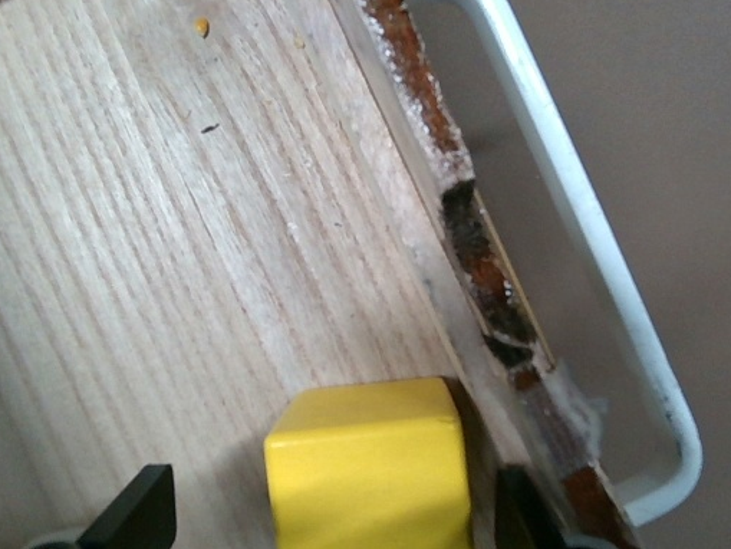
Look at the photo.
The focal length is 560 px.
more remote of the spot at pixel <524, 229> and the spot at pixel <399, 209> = The spot at pixel <524, 229>
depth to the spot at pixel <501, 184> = 28.8 centimeters
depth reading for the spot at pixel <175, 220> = 18.6 centimeters
